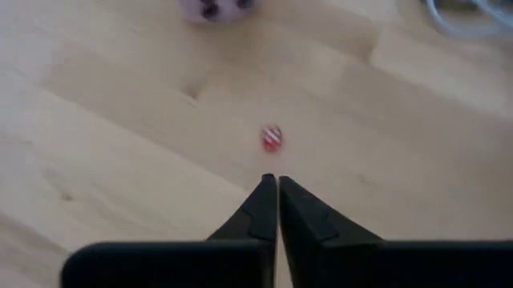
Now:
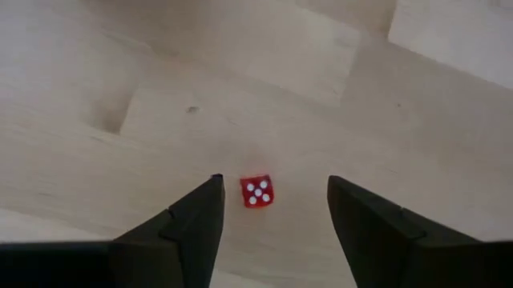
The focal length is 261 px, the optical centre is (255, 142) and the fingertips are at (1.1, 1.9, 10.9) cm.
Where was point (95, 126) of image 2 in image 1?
[184, 93]
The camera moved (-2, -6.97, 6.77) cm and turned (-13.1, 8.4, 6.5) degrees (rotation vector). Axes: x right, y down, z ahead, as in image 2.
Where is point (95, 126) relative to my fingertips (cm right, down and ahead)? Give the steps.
In image 1: (184, 93)
Lens distortion: small
With the camera's turn undone = (184, 93) rotated by (13.1, -8.4, -6.5) degrees = (124, 35)
Parallax in y = 35 - 126 = -91 px
Pixels from centre = 35 - 142 = -107 px
Depth = (focal length * move down - pixels from centre * move ahead) / parallax = (261 * (-6.97) - (-107) * 6.77) / (-91) = (-1819.17 - (-724.39)) / (-91) = -1094.78 / (-91) = 12.0 cm
Right of the camera = (x - centre x) * depth / focal length = (95 - 255) * 12.0 / 261 = -7.4 cm
Down from the camera = (y - centre y) * depth / focal length = (126 - 142) * 12.0 / 261 = -0.7 cm
Offset = (right, down, depth) - fingertips = (-7.4, -0.7, 12.0) - (1.1, 1.9, 10.9) = (-8.5, -2.6, 1.1) cm
Between the fingers? no
